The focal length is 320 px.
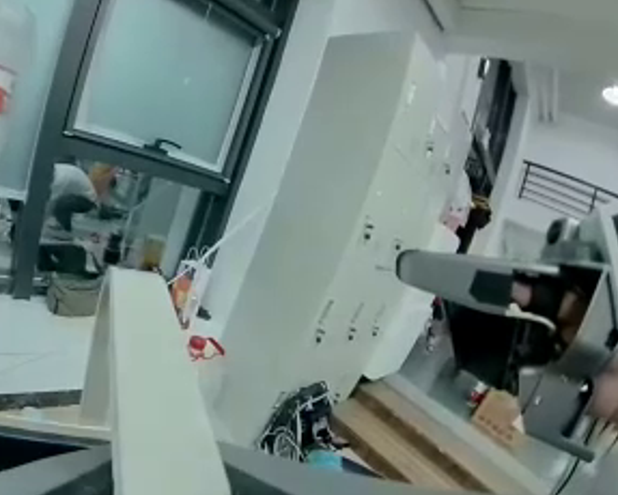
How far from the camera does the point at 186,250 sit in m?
1.772

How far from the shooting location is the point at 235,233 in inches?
64.17

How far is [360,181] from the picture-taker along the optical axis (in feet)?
4.305

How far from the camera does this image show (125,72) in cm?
111.0

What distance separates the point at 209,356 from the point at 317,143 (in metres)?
0.981

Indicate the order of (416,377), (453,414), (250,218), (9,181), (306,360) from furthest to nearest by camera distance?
1. (416,377)
2. (453,414)
3. (250,218)
4. (306,360)
5. (9,181)

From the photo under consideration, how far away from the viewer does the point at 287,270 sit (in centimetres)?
142.7

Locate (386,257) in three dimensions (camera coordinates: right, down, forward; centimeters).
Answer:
(35.4, 4.2, 159.6)

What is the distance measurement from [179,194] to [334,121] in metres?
0.885

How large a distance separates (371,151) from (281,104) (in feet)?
1.819

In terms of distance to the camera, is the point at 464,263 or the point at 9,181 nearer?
the point at 464,263

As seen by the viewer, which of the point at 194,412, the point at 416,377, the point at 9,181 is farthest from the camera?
the point at 416,377

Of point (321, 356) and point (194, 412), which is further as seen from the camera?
point (321, 356)

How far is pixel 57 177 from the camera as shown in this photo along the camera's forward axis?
106.3cm

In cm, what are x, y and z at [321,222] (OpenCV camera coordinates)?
(5.2, -9.9, 137.6)

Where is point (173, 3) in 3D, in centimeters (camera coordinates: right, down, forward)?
(-47.3, -108.0, 117.5)

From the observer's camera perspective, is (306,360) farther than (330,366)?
No

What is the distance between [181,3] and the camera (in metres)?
1.203

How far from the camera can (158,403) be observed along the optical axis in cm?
8.2

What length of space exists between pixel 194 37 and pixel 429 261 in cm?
153.6

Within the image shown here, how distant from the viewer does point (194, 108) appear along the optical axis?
1.420 metres

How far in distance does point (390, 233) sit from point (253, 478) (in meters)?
1.523

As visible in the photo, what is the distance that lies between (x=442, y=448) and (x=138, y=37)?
2627 mm
